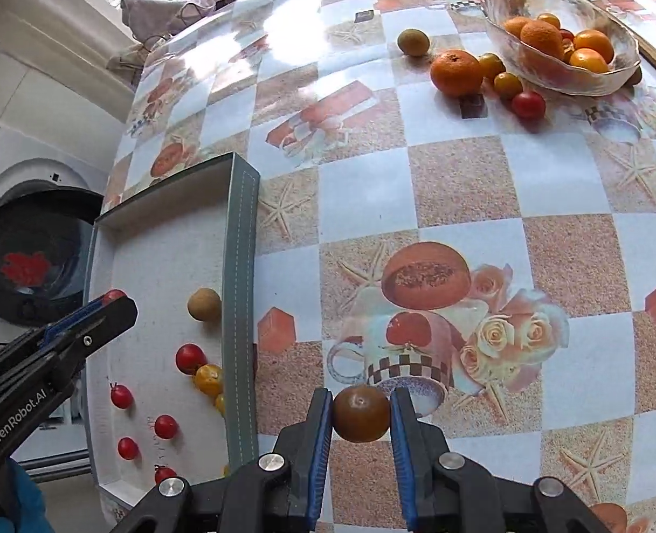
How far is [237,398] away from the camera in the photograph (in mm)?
192

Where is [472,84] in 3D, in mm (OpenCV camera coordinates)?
(95, -132, 191)

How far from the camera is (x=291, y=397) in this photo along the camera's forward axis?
8.03 inches

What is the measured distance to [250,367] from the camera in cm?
21.4

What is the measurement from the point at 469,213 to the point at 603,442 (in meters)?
0.165

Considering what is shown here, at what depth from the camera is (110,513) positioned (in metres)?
0.252

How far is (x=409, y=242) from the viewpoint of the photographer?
0.199m

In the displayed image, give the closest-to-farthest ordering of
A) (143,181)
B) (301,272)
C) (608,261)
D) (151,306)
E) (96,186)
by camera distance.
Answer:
(608,261), (301,272), (151,306), (143,181), (96,186)

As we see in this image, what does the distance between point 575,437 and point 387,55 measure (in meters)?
0.320

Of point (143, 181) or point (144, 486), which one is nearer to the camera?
point (144, 486)

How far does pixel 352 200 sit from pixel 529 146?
12.9cm

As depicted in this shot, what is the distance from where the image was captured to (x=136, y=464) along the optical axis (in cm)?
24.4

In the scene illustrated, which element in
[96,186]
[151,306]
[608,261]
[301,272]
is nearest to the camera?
[608,261]

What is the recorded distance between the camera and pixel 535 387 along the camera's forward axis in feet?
0.488

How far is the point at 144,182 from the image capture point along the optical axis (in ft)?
1.093

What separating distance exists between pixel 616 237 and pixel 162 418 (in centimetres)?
35.1

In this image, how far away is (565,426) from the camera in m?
0.135

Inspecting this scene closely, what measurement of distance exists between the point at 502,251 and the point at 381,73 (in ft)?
0.588

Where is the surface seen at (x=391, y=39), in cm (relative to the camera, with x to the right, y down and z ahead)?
(5.2, -21.5, 25.2)

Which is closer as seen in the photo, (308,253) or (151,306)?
(308,253)

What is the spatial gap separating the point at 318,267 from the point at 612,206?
0.663ft

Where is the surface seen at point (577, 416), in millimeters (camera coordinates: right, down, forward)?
(141, 80, 133)

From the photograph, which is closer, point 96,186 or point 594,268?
point 594,268
